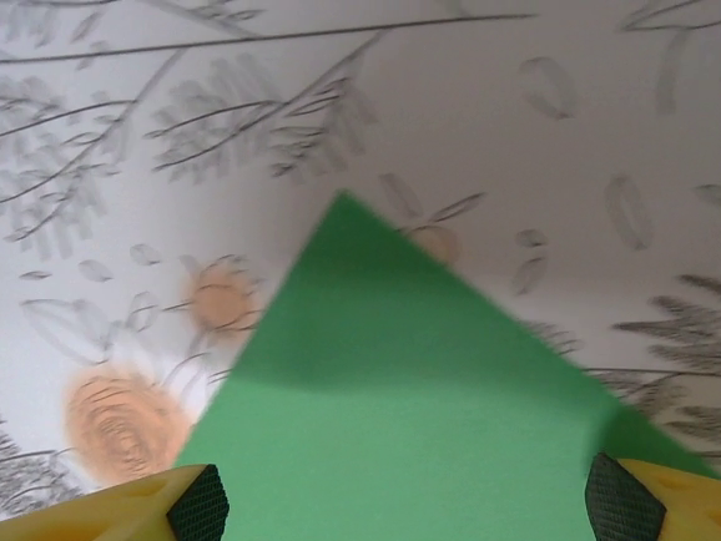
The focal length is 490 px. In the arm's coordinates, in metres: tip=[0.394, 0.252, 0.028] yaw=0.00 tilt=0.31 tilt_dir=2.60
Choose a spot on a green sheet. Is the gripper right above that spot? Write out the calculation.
Green sheet: at (399, 375)
Going straight down, the gripper lands at: (424, 445)
Error right in the picture ≈ -0.005 m
Error up in the picture ≈ 0.017 m
Picture right, in the arm's axes = (cos(yaw), sin(yaw)) = (cos(0.00), sin(0.00)) = (1.000, 0.000)
Picture up, in the arm's axes = (-sin(yaw), cos(yaw)) = (0.000, 1.000)
Move = error right × picture right + error up × picture up = -0.005 × (1.000, 0.000) + 0.017 × (0.000, 1.000) = (-0.005, 0.017) m
New position = tip + move = (0.394, 0.252) + (-0.005, 0.017) = (0.389, 0.269) m
Distance to move = √((-0.005)² + 0.017²) = 0.018 m
Lined up (within 0.02 m)? 0.018 < 0.02, so yes
